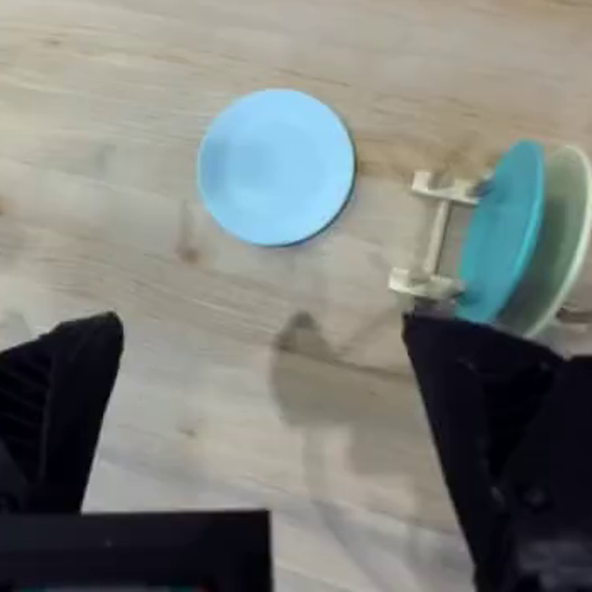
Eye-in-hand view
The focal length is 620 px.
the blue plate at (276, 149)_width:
0.11 m
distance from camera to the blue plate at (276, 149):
0.45 m
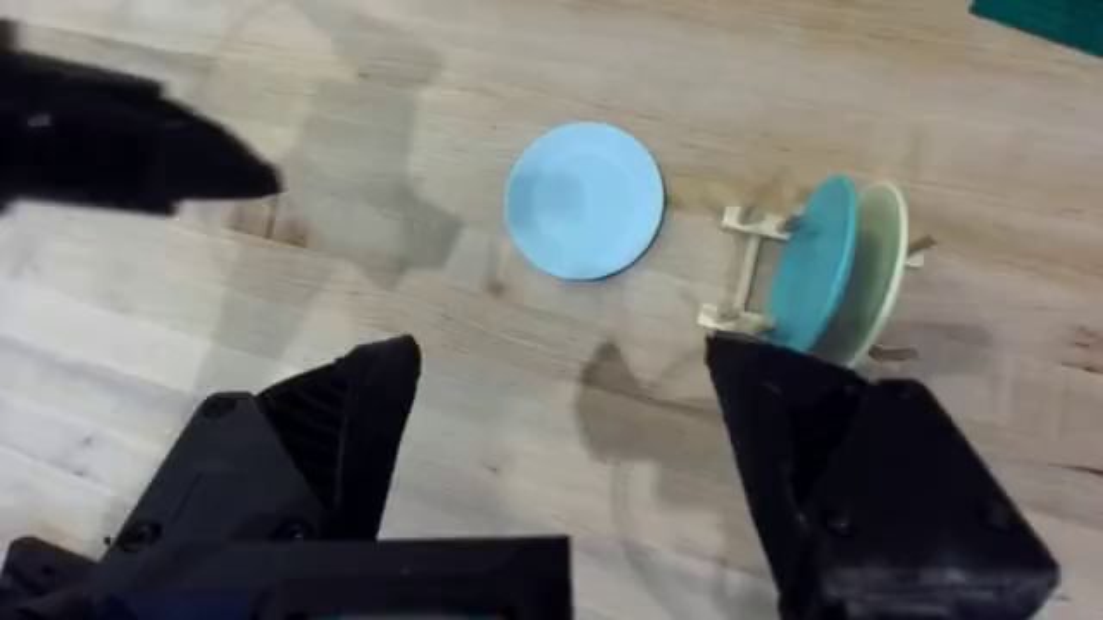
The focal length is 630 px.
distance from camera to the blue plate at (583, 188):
0.45 m
